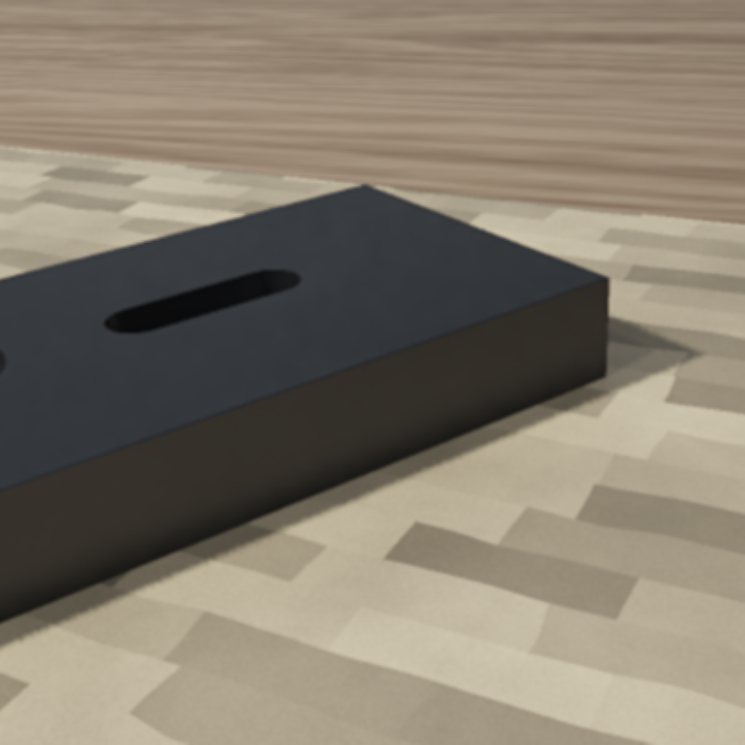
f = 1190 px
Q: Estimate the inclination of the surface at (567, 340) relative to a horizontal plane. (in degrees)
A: 90 deg
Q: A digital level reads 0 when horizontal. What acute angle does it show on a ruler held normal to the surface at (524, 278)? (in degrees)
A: 90 deg
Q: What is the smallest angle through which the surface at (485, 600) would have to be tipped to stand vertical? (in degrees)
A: 90 deg
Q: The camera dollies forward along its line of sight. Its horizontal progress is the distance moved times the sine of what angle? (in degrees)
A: 64 deg
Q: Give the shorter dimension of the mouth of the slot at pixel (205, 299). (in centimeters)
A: 1.7 cm
